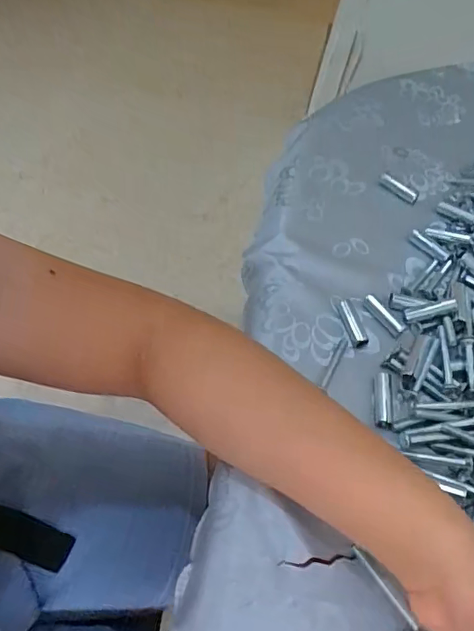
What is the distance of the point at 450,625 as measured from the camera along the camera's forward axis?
8.54 inches

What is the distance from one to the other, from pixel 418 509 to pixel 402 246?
26.9 centimetres

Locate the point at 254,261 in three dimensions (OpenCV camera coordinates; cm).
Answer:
(1.6, -4.8, 43.3)

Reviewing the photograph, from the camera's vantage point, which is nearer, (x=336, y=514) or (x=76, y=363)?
(x=336, y=514)

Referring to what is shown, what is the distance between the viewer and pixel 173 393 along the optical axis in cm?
31.0

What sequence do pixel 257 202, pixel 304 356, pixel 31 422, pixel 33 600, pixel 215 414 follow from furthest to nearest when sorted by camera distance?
pixel 257 202 → pixel 31 422 → pixel 33 600 → pixel 304 356 → pixel 215 414

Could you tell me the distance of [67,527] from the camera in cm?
44.1

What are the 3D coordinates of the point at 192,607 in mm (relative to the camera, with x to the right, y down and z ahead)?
(-26, 169, 280)

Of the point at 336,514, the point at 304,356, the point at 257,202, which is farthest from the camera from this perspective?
the point at 257,202

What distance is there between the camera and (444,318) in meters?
0.39

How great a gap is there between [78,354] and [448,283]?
1.012ft

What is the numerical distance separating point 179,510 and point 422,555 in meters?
0.31

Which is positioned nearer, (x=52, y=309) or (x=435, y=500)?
(x=435, y=500)

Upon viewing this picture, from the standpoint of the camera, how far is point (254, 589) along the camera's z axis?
280 millimetres

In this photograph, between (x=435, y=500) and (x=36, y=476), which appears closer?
(x=435, y=500)

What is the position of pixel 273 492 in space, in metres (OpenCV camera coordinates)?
(0.023, 0.111, 0.305)

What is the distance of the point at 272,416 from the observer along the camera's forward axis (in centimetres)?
27.3

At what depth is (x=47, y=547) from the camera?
43.5 cm

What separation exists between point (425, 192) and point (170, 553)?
442mm

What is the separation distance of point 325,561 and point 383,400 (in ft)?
0.39

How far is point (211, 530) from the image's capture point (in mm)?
301

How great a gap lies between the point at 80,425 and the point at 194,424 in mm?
266

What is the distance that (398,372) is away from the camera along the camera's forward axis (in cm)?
36.2
